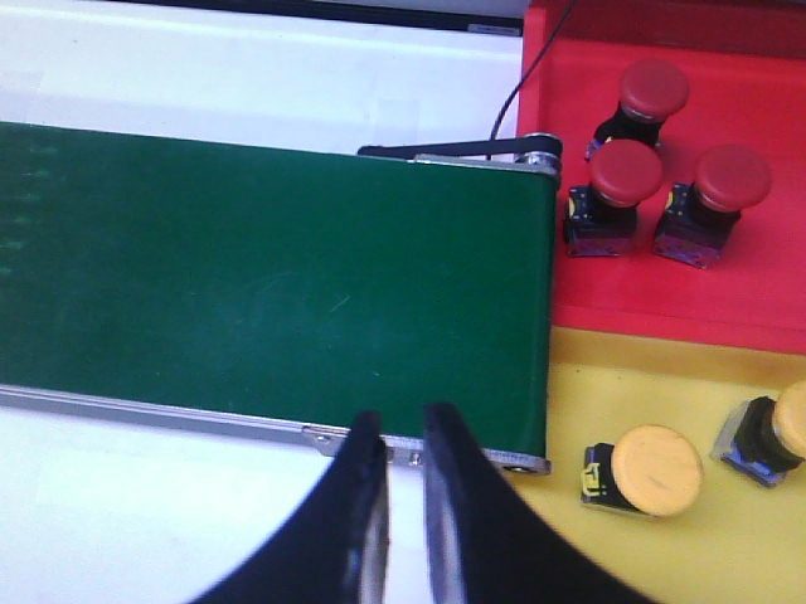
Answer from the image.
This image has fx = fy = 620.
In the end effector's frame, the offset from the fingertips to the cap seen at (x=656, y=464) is 10.6 cm to the right, 9.3 cm down and 12.5 cm forward.
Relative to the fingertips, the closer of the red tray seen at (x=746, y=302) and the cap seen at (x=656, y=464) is the cap.
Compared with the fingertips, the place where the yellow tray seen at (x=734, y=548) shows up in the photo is lower.
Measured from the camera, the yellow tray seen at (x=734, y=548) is 32.0 cm away.
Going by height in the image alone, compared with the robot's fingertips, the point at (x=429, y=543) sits lower.
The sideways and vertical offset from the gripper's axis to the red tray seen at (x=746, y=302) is 20.2 cm to the right and 6.8 cm down.
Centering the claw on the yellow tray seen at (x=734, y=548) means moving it 16.8 cm to the right and 16.6 cm down.
